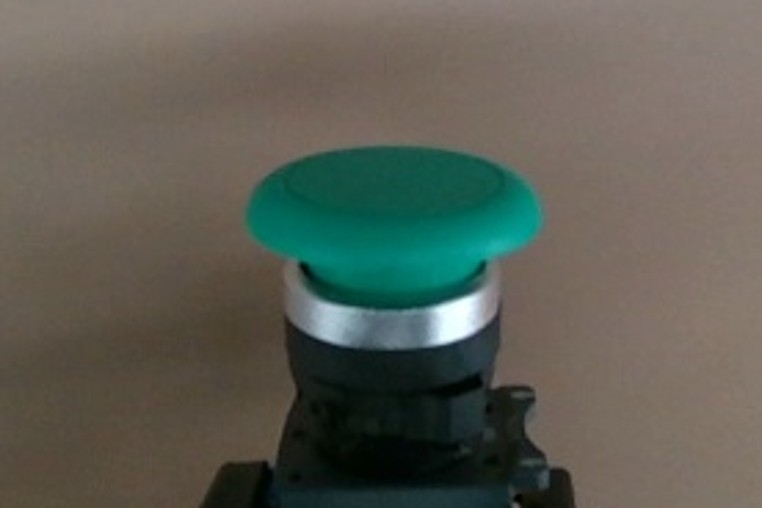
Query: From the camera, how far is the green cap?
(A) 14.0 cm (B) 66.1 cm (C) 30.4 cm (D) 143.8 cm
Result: (A) 14.0 cm
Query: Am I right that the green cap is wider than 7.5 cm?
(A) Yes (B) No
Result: (B) No
